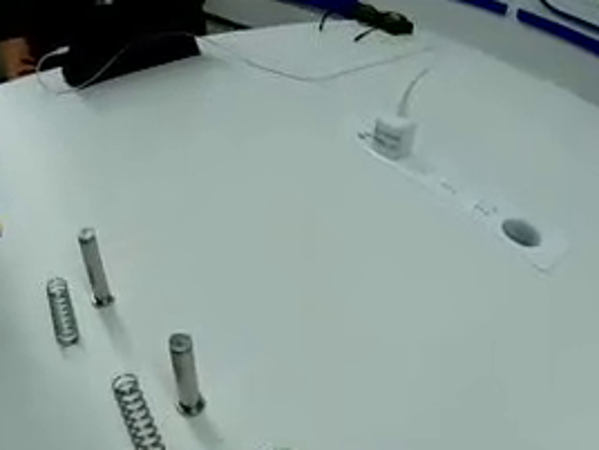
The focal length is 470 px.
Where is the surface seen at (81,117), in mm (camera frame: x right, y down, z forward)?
(-271, -136, 534)

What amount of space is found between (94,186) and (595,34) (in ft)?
6.82

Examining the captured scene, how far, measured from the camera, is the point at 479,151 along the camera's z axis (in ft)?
1.76

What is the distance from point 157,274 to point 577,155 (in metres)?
0.57

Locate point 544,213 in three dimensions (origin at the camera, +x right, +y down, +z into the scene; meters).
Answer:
(0.253, -0.013, 0.440)

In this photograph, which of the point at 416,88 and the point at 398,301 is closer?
the point at 398,301

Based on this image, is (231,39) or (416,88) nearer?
(416,88)

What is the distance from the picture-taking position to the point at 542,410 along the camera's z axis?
0.835 feet

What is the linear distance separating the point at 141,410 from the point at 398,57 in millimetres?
784

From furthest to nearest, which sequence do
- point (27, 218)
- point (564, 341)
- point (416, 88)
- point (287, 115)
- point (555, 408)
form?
1. point (416, 88)
2. point (287, 115)
3. point (27, 218)
4. point (564, 341)
5. point (555, 408)

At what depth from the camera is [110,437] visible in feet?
0.73

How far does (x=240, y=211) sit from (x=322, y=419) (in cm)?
20.2

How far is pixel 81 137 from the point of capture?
492 mm

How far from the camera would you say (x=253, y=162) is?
46.5cm

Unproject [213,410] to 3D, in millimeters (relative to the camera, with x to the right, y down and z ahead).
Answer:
(-47, 103, 244)

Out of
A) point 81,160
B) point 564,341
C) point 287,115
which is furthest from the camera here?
point 287,115

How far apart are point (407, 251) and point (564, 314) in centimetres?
13.9

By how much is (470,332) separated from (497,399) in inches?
2.24

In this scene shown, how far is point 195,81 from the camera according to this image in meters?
0.64

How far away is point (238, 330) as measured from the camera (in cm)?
29.4

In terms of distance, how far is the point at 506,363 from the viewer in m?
0.28

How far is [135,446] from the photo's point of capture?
21.7 centimetres

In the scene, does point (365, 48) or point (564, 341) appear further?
point (365, 48)
